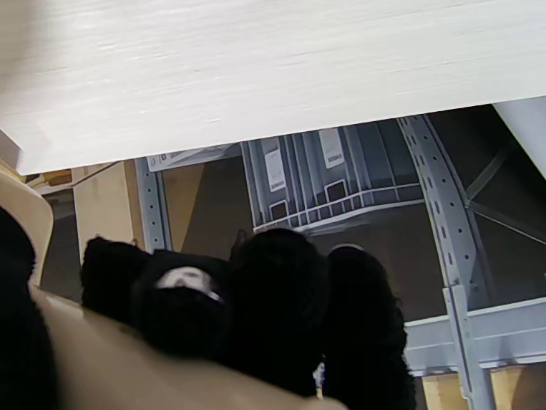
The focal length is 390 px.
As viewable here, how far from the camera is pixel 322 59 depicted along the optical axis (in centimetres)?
25.7

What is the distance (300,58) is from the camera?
25.1 cm

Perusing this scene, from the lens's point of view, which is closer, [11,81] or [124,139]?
[11,81]

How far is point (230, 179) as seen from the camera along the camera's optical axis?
1.582 feet

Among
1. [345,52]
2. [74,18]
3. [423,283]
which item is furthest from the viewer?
[423,283]

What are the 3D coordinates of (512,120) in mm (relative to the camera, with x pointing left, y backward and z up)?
(-281, -518, 99)

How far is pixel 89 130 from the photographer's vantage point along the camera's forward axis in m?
0.264

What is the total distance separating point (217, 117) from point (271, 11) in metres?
0.095

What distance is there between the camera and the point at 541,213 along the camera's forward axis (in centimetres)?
50.3

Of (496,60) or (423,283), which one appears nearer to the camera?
(496,60)

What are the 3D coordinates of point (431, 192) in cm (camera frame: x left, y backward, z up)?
(-18.2, -49.1, 1.4)

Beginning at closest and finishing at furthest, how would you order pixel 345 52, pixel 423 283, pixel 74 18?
pixel 74 18, pixel 345 52, pixel 423 283

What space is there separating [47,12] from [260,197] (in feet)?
1.084

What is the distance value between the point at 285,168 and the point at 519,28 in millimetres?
262

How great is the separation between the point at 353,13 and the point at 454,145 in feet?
1.100

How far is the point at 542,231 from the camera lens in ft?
1.625

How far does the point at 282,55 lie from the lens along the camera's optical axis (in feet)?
0.798

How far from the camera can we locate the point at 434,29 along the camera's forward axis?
0.259 m

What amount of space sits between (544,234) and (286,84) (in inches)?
15.33

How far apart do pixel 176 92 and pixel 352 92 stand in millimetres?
132

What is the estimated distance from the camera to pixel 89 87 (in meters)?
0.225

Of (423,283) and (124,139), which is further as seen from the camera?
(423,283)

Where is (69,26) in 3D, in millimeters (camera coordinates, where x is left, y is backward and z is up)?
(99, -182, 87)
